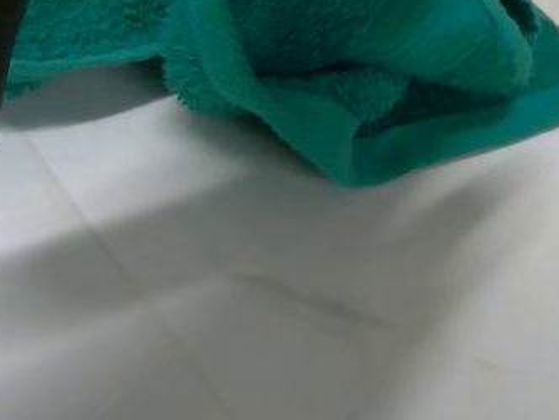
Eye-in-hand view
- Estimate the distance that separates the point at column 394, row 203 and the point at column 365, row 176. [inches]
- 0.6 inches
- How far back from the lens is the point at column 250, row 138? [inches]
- 8.8 inches
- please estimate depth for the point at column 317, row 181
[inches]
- 8.7 inches
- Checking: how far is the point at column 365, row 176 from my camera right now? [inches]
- 9.0 inches
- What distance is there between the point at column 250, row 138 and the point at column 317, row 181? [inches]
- 1.1 inches
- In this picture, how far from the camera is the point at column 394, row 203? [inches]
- 8.7 inches
